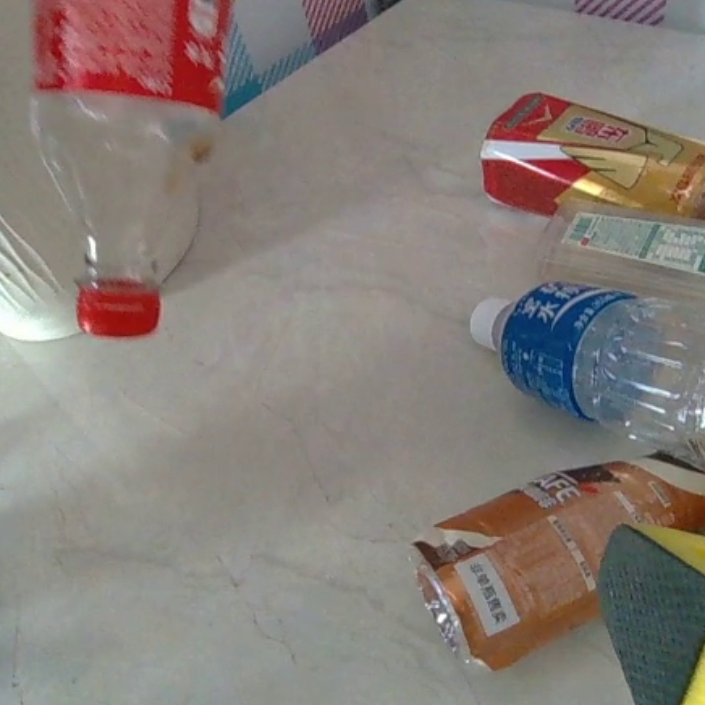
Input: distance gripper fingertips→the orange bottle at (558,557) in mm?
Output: 196 millimetres.
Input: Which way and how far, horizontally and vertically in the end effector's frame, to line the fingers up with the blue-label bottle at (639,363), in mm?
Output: Right 154 millimetres and down 63 millimetres.
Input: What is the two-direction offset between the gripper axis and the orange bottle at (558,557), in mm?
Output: Right 108 millimetres and down 117 millimetres.
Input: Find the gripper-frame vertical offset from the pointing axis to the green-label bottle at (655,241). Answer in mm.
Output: Down 33 millimetres.
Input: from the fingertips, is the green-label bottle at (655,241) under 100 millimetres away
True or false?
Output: False.
